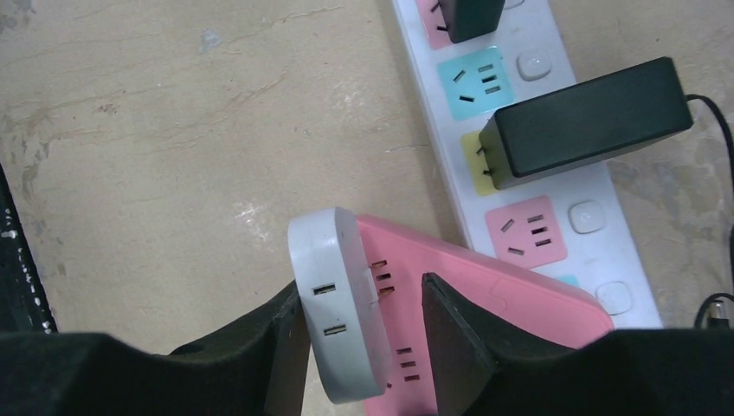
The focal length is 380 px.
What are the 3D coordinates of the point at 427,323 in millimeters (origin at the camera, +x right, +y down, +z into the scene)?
(18, 38, 130)

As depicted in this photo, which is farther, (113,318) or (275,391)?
(113,318)

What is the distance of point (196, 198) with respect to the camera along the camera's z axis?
248 mm

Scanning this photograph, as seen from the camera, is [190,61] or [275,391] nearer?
[275,391]

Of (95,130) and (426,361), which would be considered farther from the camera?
(95,130)

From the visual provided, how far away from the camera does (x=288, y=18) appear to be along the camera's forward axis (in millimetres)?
249

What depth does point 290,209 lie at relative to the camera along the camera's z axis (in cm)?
23.9

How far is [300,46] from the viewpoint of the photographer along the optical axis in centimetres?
24.7

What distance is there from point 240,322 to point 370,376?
0.04m

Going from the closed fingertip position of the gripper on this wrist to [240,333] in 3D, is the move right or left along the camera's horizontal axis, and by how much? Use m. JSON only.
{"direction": "left", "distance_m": 0.027}

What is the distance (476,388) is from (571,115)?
120 millimetres

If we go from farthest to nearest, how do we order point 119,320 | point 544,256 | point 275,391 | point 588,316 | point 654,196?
point 119,320, point 654,196, point 544,256, point 588,316, point 275,391

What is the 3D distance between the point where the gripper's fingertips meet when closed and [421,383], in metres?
0.05

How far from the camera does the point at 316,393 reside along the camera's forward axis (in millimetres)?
227

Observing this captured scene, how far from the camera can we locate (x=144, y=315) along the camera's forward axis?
24.6 centimetres

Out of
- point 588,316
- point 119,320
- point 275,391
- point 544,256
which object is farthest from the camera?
point 119,320

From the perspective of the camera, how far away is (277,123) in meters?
0.24

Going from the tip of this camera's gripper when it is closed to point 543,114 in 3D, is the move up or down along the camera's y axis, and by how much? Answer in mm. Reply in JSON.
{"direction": "up", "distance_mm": 65}

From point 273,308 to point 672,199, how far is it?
0.743ft

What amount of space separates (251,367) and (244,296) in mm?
183

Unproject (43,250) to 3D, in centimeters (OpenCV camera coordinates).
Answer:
(-23.2, 2.6, 26.1)

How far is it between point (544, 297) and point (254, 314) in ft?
0.38

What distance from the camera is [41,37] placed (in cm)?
27.4

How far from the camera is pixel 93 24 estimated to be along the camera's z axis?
269 mm

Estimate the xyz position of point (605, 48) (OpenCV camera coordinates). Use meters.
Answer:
(0.137, -0.098, 0.221)

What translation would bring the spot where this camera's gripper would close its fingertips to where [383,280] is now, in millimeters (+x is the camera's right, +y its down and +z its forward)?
(6, 4, 22)

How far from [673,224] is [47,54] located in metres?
0.43
